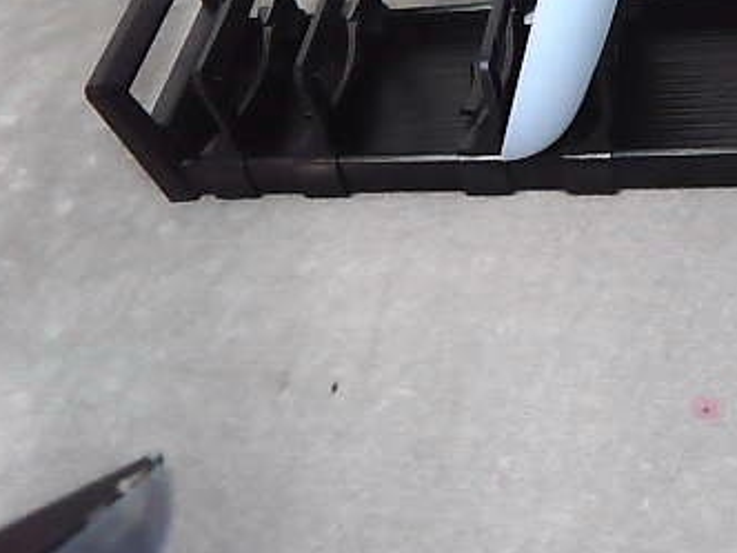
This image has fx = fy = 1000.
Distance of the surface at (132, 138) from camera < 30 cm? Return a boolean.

False

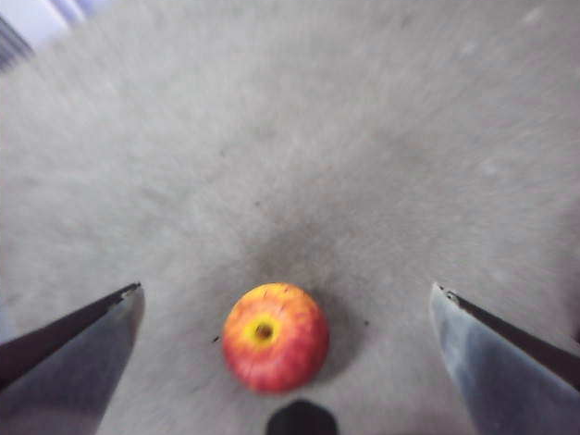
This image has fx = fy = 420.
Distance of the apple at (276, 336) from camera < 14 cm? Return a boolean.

False

